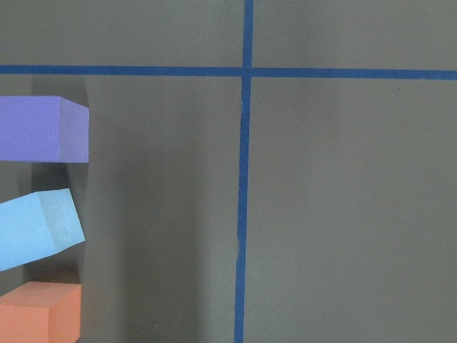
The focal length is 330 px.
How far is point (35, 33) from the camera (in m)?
0.37
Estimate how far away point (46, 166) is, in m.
0.37
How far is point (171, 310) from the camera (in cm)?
36.7
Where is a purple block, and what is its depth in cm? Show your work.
Location: (43, 128)
Edge pixels: (44, 96), (44, 161)
Span in the image = 161 − 96 = 65 px
Physical span ≈ 6.1 cm
Distance = focal length × physical span / span in the image = 330 × 6.1 / 65 = 31.0 cm
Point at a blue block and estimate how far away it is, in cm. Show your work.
Location: (40, 225)
Edge pixels: (23, 196), (43, 257)
Span in the image = √((43 − 23)² + (257 − 196)²) = 64 px
Physical span ≈ 6.1 cm
Distance = focal length × physical span / span in the image = 330 × 6.1 / 64 = 31.5 cm
